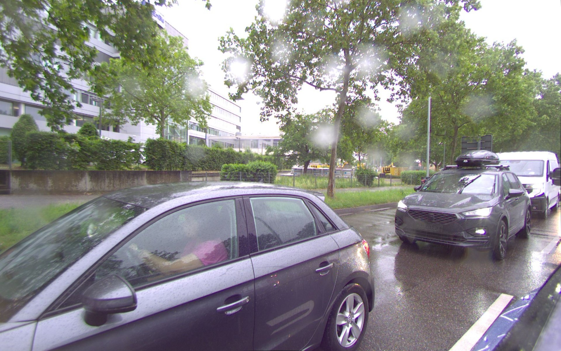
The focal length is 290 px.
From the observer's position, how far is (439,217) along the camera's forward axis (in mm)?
5325

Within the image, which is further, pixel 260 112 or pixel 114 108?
pixel 114 108

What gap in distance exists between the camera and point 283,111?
15000mm

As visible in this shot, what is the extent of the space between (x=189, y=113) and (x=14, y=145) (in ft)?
51.2

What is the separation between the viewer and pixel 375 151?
5176cm

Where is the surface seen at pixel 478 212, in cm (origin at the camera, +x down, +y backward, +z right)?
(68, -509, 353)

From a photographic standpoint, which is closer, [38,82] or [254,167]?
[38,82]

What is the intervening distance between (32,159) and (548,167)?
21.6 m

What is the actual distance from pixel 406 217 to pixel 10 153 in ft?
54.4

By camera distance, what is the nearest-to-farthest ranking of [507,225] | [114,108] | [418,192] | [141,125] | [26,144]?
[507,225]
[418,192]
[26,144]
[114,108]
[141,125]

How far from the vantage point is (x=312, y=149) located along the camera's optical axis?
106ft

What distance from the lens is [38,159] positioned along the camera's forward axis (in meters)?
13.9

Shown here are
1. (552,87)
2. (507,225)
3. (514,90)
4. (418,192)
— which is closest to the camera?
(507,225)

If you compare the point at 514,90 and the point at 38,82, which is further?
the point at 514,90

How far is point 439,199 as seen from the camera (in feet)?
18.4

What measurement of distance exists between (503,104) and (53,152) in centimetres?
2664

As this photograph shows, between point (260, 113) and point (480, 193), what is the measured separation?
10337 millimetres

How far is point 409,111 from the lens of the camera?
77.6 feet

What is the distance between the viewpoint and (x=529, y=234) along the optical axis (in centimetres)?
698

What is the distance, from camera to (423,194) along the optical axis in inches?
241

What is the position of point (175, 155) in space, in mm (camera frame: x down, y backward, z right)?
(-1033, -18902, -6581)

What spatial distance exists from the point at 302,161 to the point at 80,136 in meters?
26.3

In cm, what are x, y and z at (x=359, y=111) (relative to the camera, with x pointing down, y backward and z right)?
(-347, -1740, 498)
